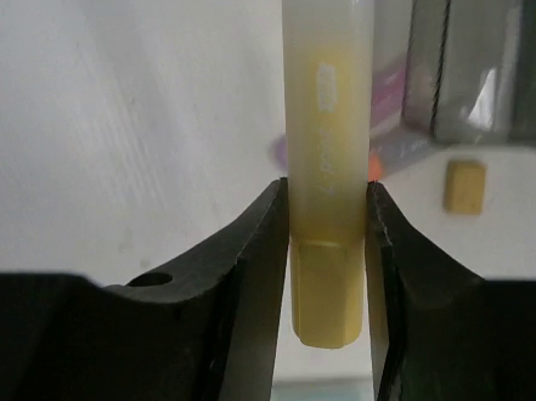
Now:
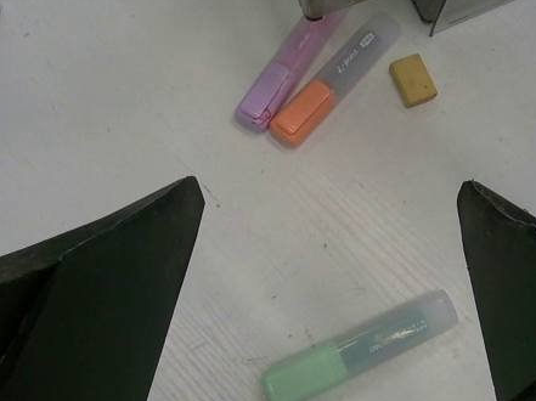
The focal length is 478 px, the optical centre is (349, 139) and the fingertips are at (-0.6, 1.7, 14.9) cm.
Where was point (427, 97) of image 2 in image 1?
[468, 213]
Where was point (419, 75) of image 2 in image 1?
[474, 192]
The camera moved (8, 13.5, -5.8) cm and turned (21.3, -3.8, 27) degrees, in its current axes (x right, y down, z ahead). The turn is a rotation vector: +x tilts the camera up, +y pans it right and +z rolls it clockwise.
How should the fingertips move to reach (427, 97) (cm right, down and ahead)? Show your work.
In image 1: (468, 213)
Lens distortion: small
Corrected for the turn = (468, 213) rotated by (-21.3, 3.8, -27) degrees = (586, 329)
Disparity in y = 329 - 97 = 232 px
Pixels from centre = 329 - 139 = 190 px
Depth = (focal length × move down - pixels from centre × move ahead) / disparity = (478 × 13.5 - 190 × (-5.8)) / 232 = (6453 - (-1102)) / 232 = 7555 / 232 = 32.6 cm
Right of the camera = (x - centre x) × depth / focal length = (427 - 349) × 32.6 / 478 = 5.3 cm
Down from the camera = (y - centre y) × depth / focal length = (97 - 139) × 32.6 / 478 = -2.9 cm
Offset = (right, down, depth) - fingertips = (5.3, -2.9, 32.6) - (-0.6, 1.7, 14.9) = (5.9, -4.6, 17.7) cm
Would the fingertips close on that exact spot? no
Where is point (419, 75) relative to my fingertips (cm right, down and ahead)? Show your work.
In image 1: (474, 192)
Lens distortion: small
Corrected for the turn = (474, 192) rotated by (-21.3, 3.8, -27) degrees = (577, 303)
Disparity in y = 303 - 75 = 228 px
Pixels from centre = 303 - 139 = 164 px
Depth = (focal length × move down - pixels from centre × move ahead) / disparity = (478 × 13.5 - 164 × (-5.8)) / 228 = (6453 - (-951.2)) / 228 = 7404.2 / 228 = 32.5 cm
Right of the camera = (x - centre x) × depth / focal length = (419 - 349) × 32.5 / 478 = 4.8 cm
Down from the camera = (y - centre y) × depth / focal length = (75 - 139) × 32.5 / 478 = -4.4 cm
Offset = (right, down, depth) - fingertips = (4.8, -4.4, 32.5) - (-0.6, 1.7, 14.9) = (5.4, -6.1, 17.6) cm
Would the fingertips close on that exact spot? no
